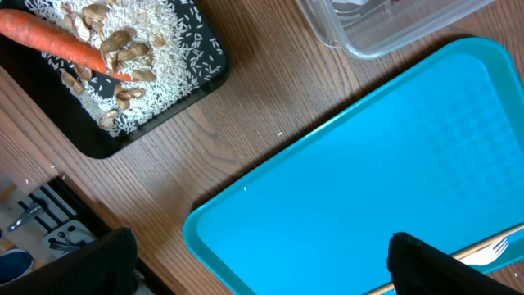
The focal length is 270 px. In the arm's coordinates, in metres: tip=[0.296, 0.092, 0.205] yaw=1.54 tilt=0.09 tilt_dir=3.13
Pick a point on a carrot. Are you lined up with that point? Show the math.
Carrot: pixel (29, 31)
Where the gripper would land: (263, 110)
Offset right in the image ≈ -0.218 m
Offset up in the image ≈ 0.077 m
Image right, in the arm's axes = (cos(yaw), sin(yaw)) = (cos(1.54), sin(1.54)) = (0.031, 1.000)
Image up, in the arm's axes = (-sin(yaw), cos(yaw)) = (-1.000, 0.031)
Move = offset right × image right + offset up × image up = -0.218 × (0.031, 1.000) + 0.077 × (-1.000, 0.031) = (-0.084, -0.216) m
Target = tip + move = (0.296, 0.092) + (-0.084, -0.216) = (0.212, -0.124) m
Length of the move = √((-0.084)² + (-0.216)²) = 0.232 m
Lined up (within 0.02 m)? 0.232 ≥ 0.02, so no
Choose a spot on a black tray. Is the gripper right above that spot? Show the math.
Black tray: pixel (22, 61)
Where the gripper would land: (263, 110)
Offset right in the image ≈ -0.251 m
Offset up in the image ≈ 0.049 m
Image right, in the arm's axes = (cos(yaw), sin(yaw)) = (cos(1.54), sin(1.54)) = (0.031, 1.000)
Image up, in the arm's axes = (-sin(yaw), cos(yaw)) = (-1.000, 0.031)
Move = offset right × image right + offset up × image up = -0.251 × (0.031, 1.000) + 0.049 × (-1.000, 0.031) = (-0.057, -0.249) m
Target = tip + move = (0.296, 0.092) + (-0.057, -0.249) = (0.239, -0.157) m
Length of the move = √((-0.057)² + (-0.249)²) = 0.255 m
Lined up (within 0.02 m)? 0.255 ≥ 0.02, so no
